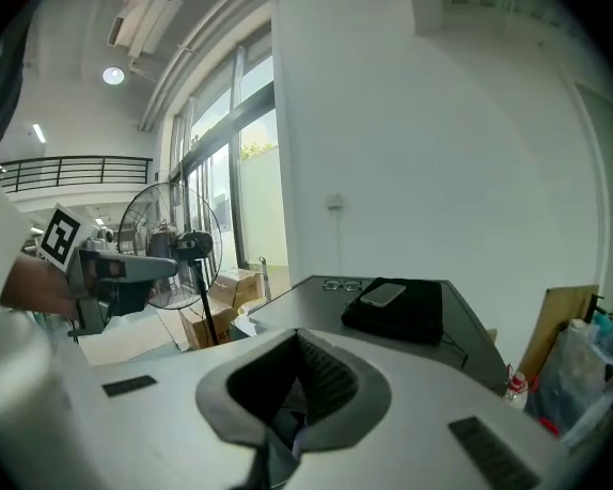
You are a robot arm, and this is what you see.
Report the depth value at the surface at x=215, y=205.
(A) 82.0 inches
(B) 42.8 inches
Answer:
A
Give an estimate of the distance between the surface at x=413, y=238 and the surface at x=382, y=162.
(A) 57.1 inches
(B) 31.4 inches
(C) 17.2 inches
Answer:
C
Check if the surface at x=251, y=282 is closer to camera than the surface at x=225, y=254.
(A) No
(B) Yes
Answer:
B
Estimate the camera's range to the surface at x=413, y=238.
(A) 30.1 inches
(B) 61.5 inches
(C) 125.7 inches
(D) 14.7 inches
Answer:
A
Tell me the distance from the viewpoint to the surface at x=318, y=245.
(A) 40.9 inches
(B) 22.4 inches
(C) 74.9 inches
Answer:
A
How far away from the viewer does the surface at x=331, y=164 sit?
(A) 36.5 inches
(B) 67.5 inches
(C) 19.8 inches
Answer:
A
From the camera, how far is the surface at x=382, y=162?
(A) 47.2 inches
(B) 31.0 inches
Answer:
B
What's the length of the vector from the surface at x=225, y=254 to the surface at x=331, y=164?
(A) 238.5 inches
(B) 131.0 inches
(C) 71.9 inches
(D) 39.5 inches
Answer:
C
